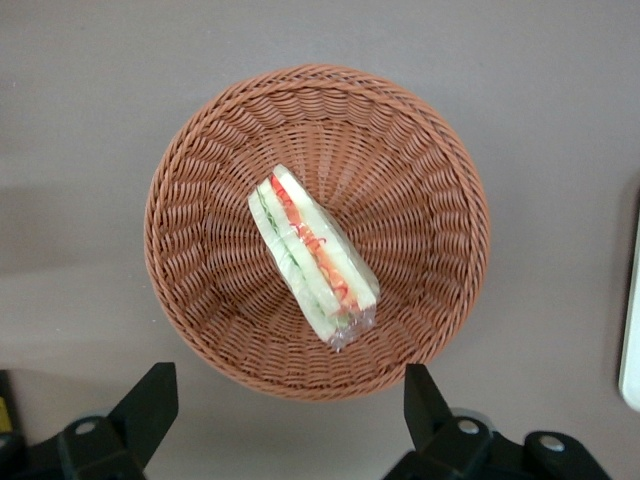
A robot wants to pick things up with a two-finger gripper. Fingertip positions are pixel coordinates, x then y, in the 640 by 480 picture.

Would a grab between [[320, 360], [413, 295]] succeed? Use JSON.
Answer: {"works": false, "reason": "off_balance"}

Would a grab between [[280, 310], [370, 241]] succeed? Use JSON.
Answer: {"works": true}

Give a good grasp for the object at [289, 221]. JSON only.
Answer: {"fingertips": [[275, 304], [366, 235]]}

